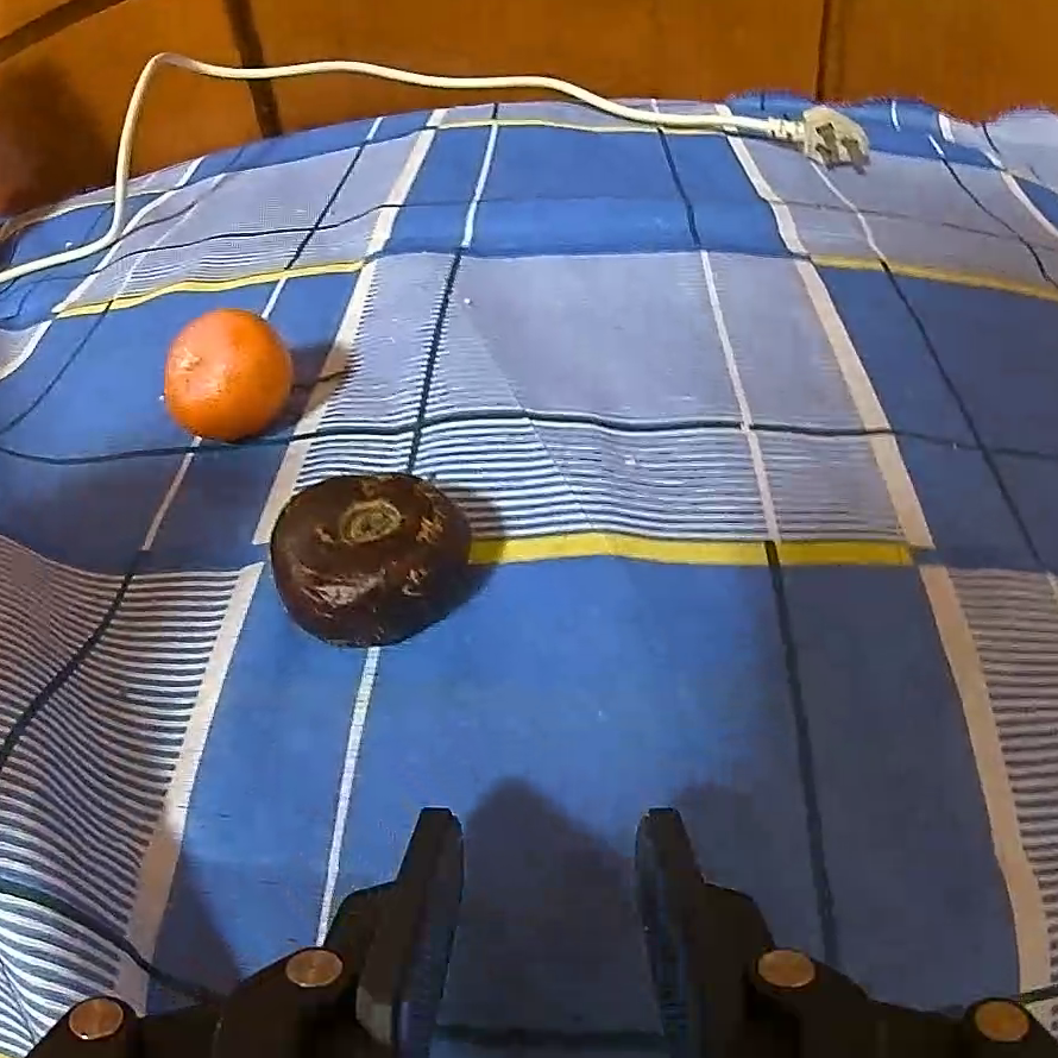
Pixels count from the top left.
Would a 9 centimetres slot accommodate the dark round fruit widthwise?
Yes.

Give the 3D distance separating the dark round fruit near (370, 556) and the plug near (832, 138). A rough figure will do.
Straight line: 34 centimetres.

